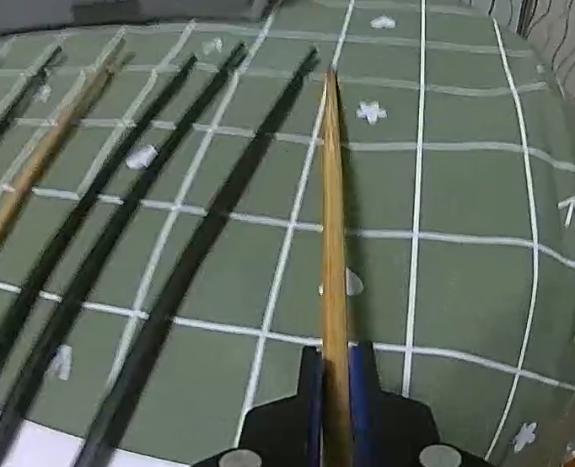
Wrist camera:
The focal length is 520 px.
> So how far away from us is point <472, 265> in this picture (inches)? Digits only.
7.2
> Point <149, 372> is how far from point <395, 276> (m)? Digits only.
0.092
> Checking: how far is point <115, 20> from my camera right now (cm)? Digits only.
31.9
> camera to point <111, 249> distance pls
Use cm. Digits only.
19.9
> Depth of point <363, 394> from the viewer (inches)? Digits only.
4.0
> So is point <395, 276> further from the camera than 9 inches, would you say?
No
